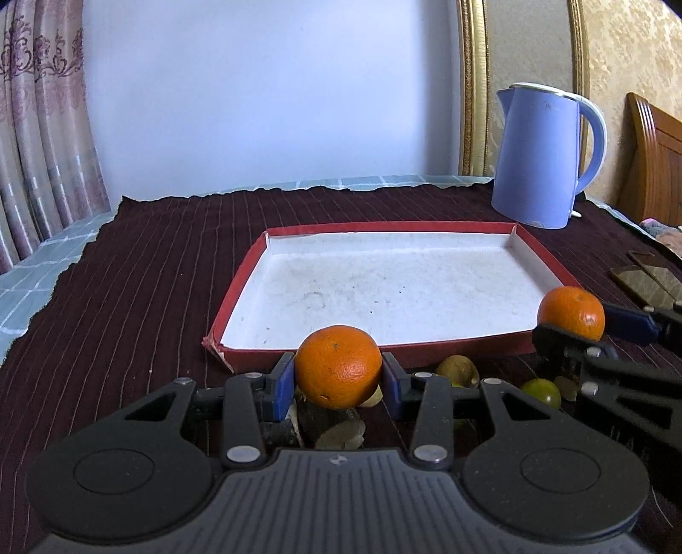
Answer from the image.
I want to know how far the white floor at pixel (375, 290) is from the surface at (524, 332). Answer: around 0.149m
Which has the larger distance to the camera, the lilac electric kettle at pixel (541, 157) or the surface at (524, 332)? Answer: the lilac electric kettle at pixel (541, 157)
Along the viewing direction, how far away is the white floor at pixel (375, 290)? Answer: around 0.310m
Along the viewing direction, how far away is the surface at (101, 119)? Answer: around 0.771m
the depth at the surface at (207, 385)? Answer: around 0.218m
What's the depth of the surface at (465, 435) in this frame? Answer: around 0.168m
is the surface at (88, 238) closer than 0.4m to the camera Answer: nope
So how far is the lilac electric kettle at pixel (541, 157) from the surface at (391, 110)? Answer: around 0.512m
